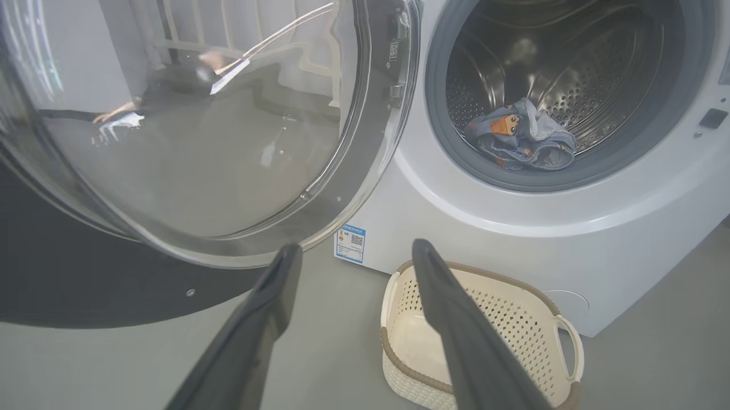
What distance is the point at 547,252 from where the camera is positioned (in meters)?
0.46

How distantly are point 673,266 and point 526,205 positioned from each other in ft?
0.77

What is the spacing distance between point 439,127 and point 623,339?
0.60m

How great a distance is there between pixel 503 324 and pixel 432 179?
1.034 ft

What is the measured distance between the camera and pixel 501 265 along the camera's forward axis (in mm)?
502

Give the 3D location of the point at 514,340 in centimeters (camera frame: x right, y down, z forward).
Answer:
(27.5, 26.6, 50.4)

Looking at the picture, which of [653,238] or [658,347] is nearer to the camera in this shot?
[653,238]

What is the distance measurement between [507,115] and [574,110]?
28.1cm

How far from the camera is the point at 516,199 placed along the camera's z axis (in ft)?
1.46

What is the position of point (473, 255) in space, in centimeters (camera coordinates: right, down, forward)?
(20.0, 10.9, 51.0)

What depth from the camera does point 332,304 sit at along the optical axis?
0.56 m

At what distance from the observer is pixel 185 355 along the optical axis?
1.461 ft

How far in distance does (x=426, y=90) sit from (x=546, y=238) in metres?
0.31

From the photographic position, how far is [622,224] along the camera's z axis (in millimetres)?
397

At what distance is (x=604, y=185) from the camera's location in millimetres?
391

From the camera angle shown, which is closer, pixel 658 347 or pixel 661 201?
pixel 661 201

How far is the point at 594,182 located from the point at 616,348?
15.58 inches

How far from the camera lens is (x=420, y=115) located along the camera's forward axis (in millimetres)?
422

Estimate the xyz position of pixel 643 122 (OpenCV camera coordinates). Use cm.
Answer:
(36.7, -9.9, 34.9)

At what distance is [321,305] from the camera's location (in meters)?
0.56
